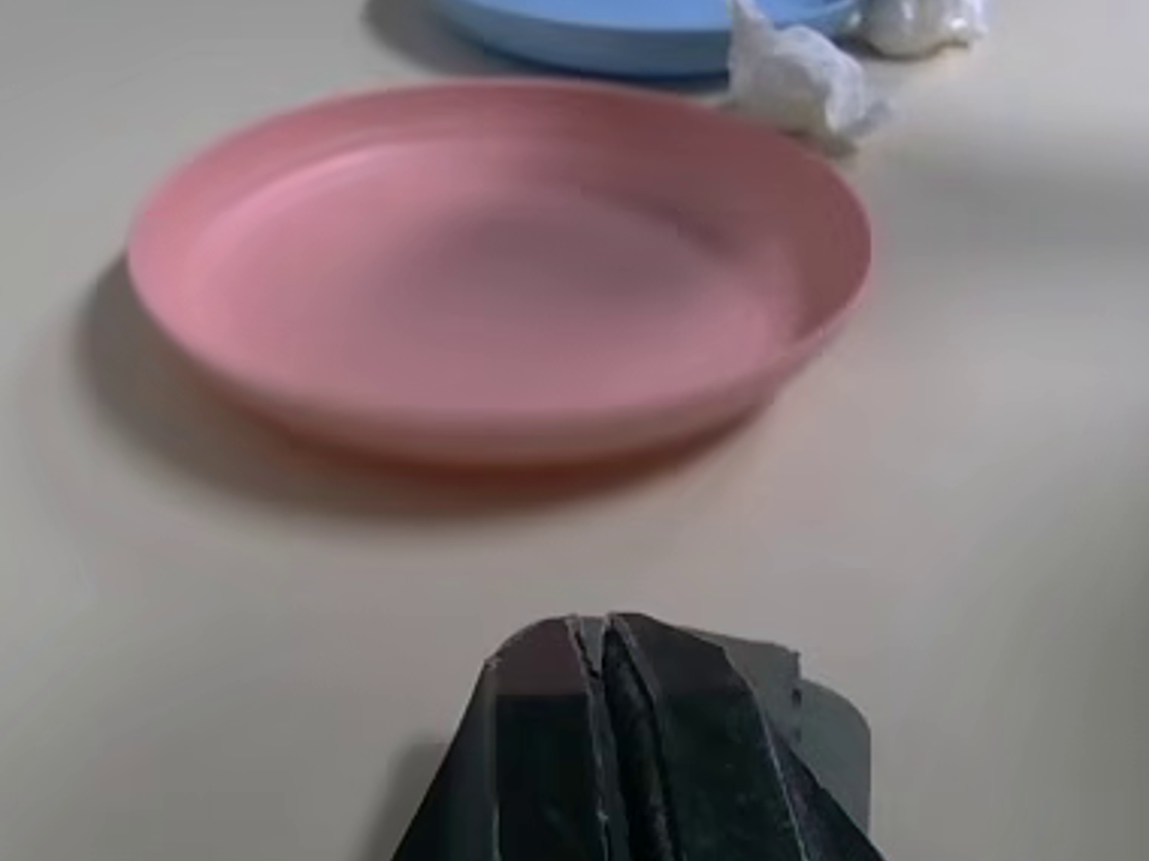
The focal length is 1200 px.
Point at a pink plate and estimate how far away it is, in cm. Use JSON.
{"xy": [494, 270], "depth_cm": 33.2}
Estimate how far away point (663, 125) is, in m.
0.358
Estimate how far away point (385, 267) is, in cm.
33.4
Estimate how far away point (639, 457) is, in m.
0.273
